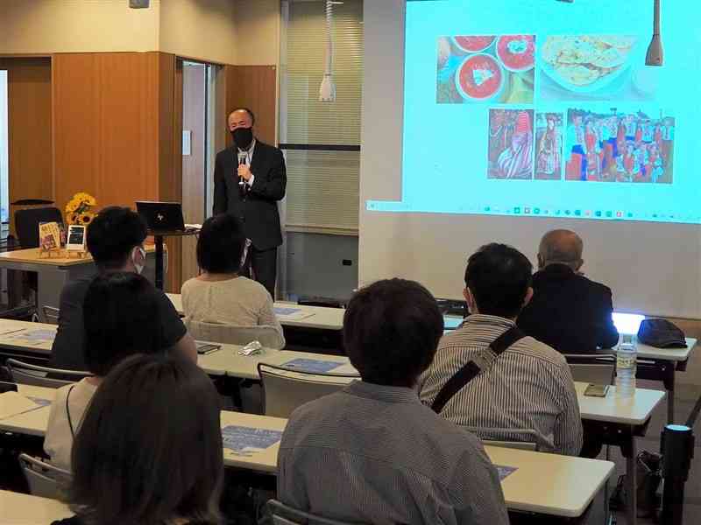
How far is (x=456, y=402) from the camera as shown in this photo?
275 cm

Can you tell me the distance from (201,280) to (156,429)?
307 cm

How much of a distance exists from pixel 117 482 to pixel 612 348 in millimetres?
3425

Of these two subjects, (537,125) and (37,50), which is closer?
(537,125)

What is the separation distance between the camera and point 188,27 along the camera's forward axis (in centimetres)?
849

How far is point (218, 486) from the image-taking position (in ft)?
4.41

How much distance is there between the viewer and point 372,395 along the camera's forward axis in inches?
77.4

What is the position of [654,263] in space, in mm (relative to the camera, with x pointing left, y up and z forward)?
(-2103, -9, 6801)

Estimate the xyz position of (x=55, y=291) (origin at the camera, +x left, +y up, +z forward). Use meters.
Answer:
(2.03, -0.20, 6.76)

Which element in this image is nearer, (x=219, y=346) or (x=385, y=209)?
(x=219, y=346)

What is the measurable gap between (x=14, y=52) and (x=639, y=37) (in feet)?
17.5

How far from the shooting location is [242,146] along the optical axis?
24.0ft

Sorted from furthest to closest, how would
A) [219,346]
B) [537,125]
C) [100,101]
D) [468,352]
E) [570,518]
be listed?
[100,101] > [537,125] > [219,346] > [468,352] > [570,518]

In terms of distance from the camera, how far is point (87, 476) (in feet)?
4.14

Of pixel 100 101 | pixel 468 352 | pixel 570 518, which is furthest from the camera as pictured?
pixel 100 101

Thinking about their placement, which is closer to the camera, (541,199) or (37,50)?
(541,199)

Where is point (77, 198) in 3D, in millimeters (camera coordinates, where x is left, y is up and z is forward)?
(1961, 463, 7055)

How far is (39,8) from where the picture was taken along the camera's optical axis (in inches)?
336

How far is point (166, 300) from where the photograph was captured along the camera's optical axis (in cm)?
312

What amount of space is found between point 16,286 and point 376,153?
3207mm

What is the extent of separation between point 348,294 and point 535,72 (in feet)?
9.58

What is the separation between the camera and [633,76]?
21.9 ft

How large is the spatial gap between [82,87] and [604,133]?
4434 millimetres
